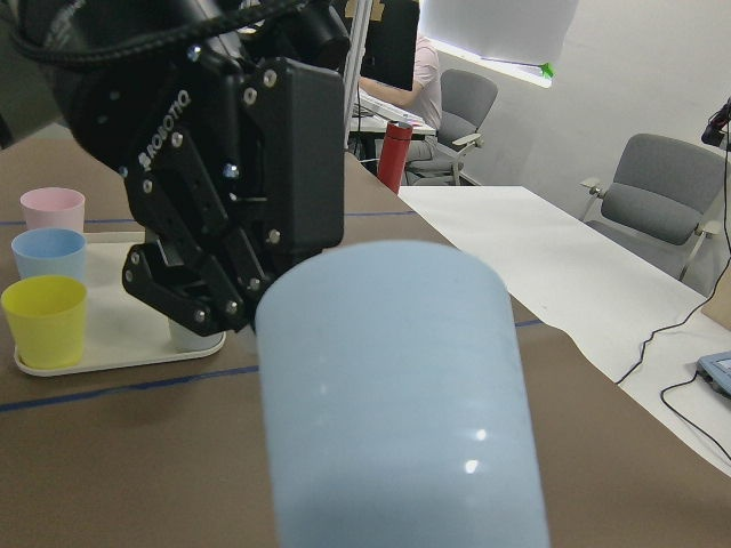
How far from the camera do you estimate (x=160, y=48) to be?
0.657 ft

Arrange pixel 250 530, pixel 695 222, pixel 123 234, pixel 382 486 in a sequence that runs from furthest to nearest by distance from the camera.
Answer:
pixel 695 222
pixel 123 234
pixel 250 530
pixel 382 486

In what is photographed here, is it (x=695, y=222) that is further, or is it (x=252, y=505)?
(x=695, y=222)

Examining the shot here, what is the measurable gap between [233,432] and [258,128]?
41.4cm

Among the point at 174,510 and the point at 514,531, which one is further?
the point at 174,510

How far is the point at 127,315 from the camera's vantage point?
0.665m

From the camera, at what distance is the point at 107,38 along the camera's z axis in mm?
212

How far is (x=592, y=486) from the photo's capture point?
0.562m

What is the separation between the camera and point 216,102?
20.2 cm

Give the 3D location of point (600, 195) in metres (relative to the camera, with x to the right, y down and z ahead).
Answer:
(1.116, -0.365, 2.526)

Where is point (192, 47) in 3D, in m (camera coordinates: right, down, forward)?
(-0.067, -0.087, 0.204)

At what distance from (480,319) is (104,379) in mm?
536

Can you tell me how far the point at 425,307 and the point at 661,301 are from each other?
1.279 metres

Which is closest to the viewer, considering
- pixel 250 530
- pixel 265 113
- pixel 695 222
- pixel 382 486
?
pixel 382 486

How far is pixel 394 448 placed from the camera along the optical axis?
0.124 metres

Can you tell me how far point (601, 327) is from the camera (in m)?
1.075

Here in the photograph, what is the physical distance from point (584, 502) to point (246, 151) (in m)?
0.517

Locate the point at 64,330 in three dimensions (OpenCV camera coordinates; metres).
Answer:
(-0.309, 0.060, 0.539)

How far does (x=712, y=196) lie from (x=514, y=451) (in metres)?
2.652

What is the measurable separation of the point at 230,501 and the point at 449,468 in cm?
40.8

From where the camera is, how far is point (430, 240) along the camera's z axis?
103.6cm

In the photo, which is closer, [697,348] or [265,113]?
[265,113]

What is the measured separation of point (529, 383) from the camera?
69.8 centimetres
